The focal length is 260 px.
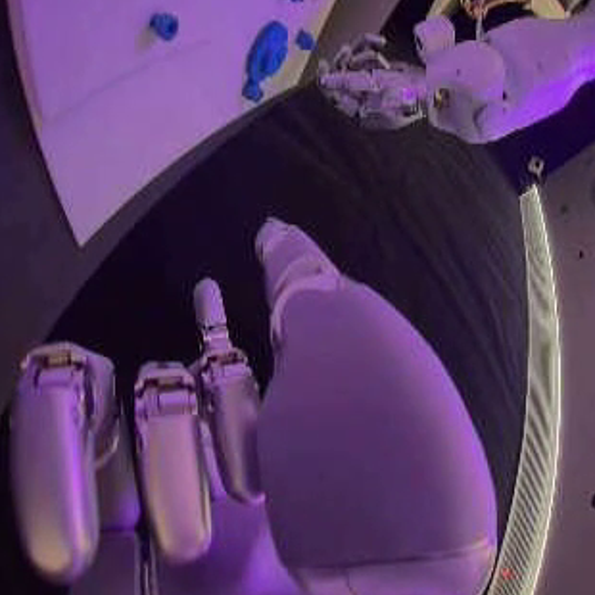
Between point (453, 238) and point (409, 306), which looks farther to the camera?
point (453, 238)

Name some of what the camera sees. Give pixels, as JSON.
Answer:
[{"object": "board", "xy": [116, 33]}]

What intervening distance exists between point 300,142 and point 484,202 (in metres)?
1.459

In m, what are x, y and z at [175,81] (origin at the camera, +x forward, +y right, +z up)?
(0.178, -0.098, 0.149)

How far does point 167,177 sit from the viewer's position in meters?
0.273

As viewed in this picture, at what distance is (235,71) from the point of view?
0.795 feet

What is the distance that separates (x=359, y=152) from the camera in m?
0.937

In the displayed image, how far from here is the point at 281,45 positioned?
9.81 inches

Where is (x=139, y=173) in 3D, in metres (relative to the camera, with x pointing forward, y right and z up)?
(0.214, -0.150, 0.100)

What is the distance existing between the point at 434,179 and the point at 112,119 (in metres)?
1.387

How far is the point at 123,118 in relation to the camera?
0.153 metres

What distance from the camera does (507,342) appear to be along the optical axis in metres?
1.205

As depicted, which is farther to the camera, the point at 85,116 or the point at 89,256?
the point at 89,256

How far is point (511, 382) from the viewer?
3.766 ft

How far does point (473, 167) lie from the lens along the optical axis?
157.9 centimetres

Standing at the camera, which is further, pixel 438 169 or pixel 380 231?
pixel 438 169

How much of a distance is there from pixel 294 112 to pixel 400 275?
57.2cm

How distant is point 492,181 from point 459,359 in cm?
160.0
